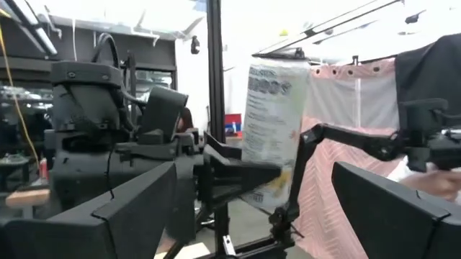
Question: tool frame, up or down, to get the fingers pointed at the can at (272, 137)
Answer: down

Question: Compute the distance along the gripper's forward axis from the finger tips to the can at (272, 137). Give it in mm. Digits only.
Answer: 113

